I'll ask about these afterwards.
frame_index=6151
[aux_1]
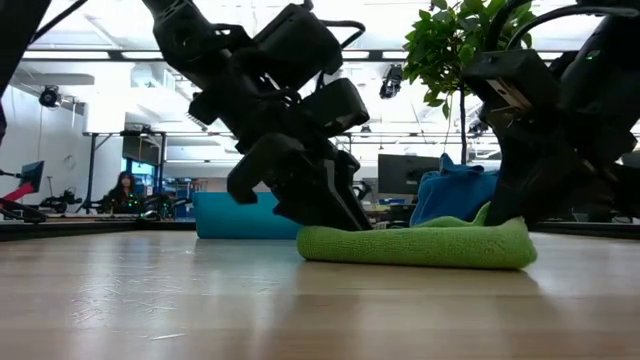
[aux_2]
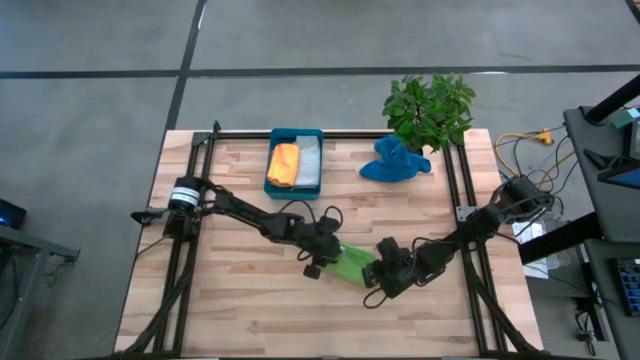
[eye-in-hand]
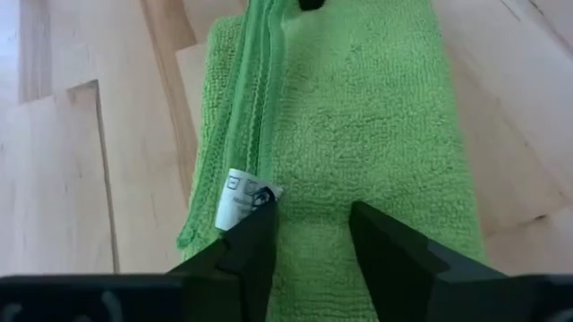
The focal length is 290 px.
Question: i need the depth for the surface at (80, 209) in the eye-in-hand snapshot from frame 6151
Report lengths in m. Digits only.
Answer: 0.125

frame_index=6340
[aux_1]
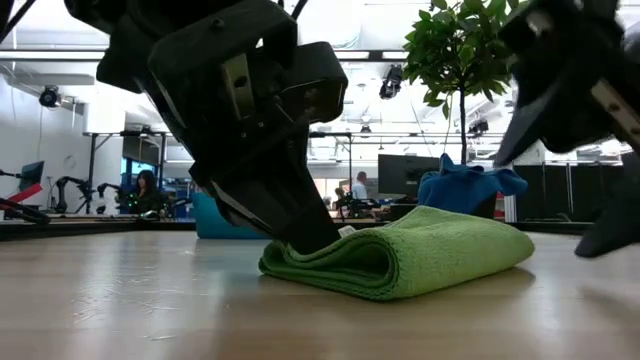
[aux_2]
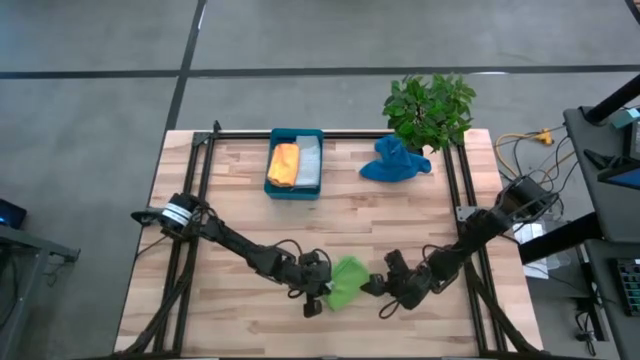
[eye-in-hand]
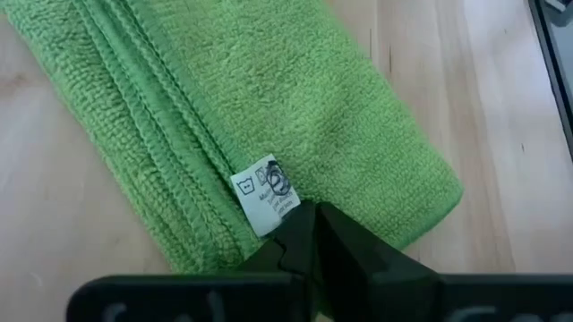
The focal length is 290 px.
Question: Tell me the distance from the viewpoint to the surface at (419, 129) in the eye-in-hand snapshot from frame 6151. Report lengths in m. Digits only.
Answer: 0.114

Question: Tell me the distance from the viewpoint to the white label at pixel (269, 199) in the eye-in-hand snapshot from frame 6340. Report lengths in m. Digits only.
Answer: 0.082

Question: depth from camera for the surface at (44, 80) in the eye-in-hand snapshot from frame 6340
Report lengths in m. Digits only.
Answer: 0.076

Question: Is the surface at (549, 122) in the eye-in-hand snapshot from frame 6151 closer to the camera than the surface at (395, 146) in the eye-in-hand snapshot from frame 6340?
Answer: no

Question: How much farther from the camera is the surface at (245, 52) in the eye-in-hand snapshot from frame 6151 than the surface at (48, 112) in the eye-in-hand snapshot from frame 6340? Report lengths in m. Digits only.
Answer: 0.051

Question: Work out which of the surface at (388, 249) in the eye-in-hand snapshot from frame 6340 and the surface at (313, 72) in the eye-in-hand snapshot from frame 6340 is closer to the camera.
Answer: surface at (388, 249) in the eye-in-hand snapshot from frame 6340

